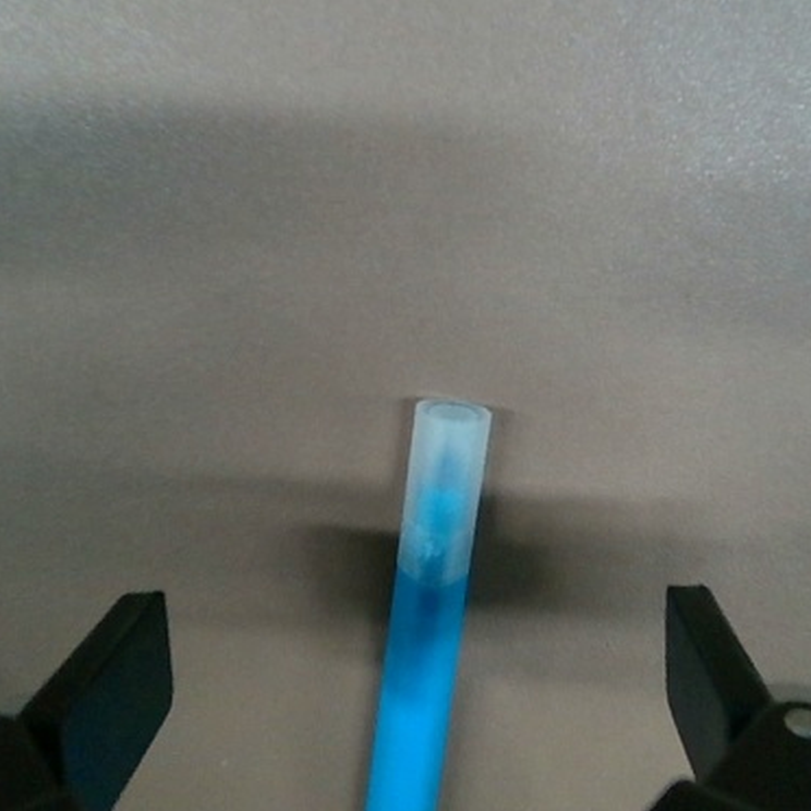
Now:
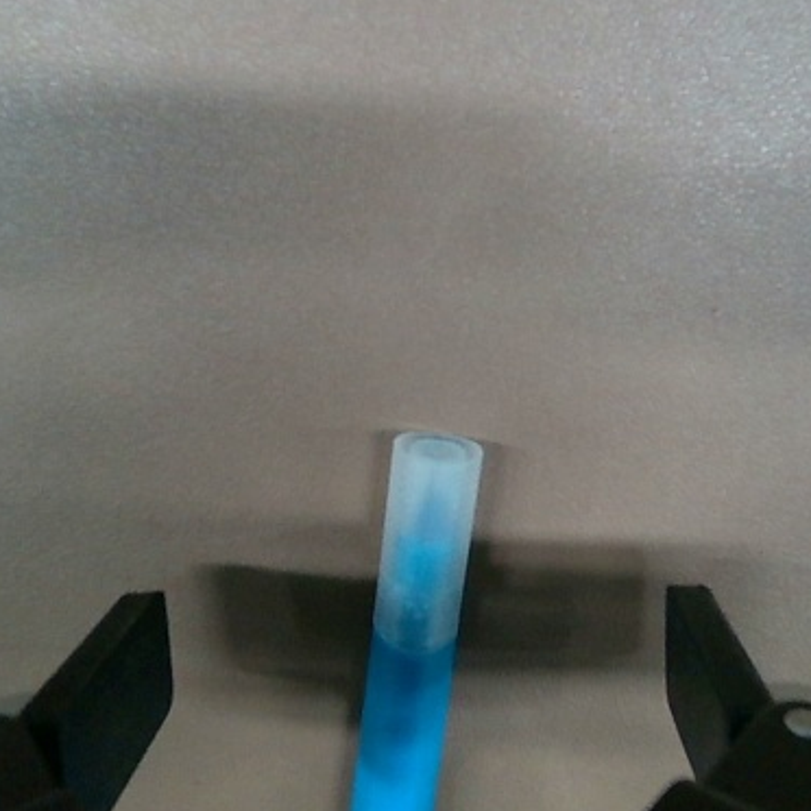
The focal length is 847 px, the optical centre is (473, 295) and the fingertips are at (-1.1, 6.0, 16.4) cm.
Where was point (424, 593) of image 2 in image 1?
[441, 535]
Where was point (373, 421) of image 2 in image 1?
[398, 390]
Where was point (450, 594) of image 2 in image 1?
[463, 536]
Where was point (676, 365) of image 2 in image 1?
[656, 342]
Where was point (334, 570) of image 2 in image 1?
[363, 516]
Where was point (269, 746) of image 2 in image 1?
[304, 668]
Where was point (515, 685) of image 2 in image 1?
[519, 618]
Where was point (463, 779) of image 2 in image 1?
[474, 700]
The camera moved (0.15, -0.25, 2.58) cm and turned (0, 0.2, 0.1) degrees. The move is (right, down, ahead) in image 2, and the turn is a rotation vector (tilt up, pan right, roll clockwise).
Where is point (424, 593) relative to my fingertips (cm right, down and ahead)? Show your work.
Same point in image 1: (441, 535)
Lens distortion: small
Corrected for the turn = (441, 535) rotated by (0, -0.2, -0.1) degrees = (438, 535)
Disparity in y = 535 - 593 = -58 px
Pixels from centre = 535 - 295 = 240 px
Depth = (focal length × move down - pixels from centre × move ahead) / disparity = (847 × (-0.25) - 240 × 2.58) / (-58) = (-211.75 - 619.2) / (-58) = -830.95 / (-58) = 14.3 cm
Right of the camera = (x - centre x) × depth / focal length = (424 - 473) × 14.3 / 847 = -0.8 cm
Down from the camera = (y - centre y) × depth / focal length = (593 - 295) × 14.3 / 847 = 5.0 cm
From the fingertips = (right, down, depth) - fingertips = (-0.8, 5.0, 14.3) - (-1.1, 6.0, 16.4) = (0.3, -1.0, -2.1) cm
Would the fingertips close on that exact spot? maybe
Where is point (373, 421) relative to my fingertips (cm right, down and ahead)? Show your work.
Same point in image 1: (398, 390)
Lens distortion: small
Corrected for the turn = (398, 390) rotated by (0, -0.2, -0.1) degrees = (395, 390)
Disparity in y = 390 - 421 = -31 px
Pixels from centre = 390 - 295 = 95 px
Depth = (focal length × move down - pixels from centre × move ahead) / disparity = (847 × (-0.25) - 95 × 2.58) / (-31) = (-211.75 - 245.1) / (-31) = -456.85 / (-31) = 14.7 cm
Right of the camera = (x - centre x) × depth / focal length = (373 - 473) × 14.7 / 847 = -1.7 cm
Down from the camera = (y - centre y) × depth / focal length = (421 - 295) × 14.7 / 847 = 2.2 cm
From the fingertips = (right, down, depth) - fingertips = (-1.7, 2.2, 14.7) - (-1.1, 6.0, 16.4) = (-0.6, -3.8, -1.7) cm
Would the fingertips close on that exact spot? no
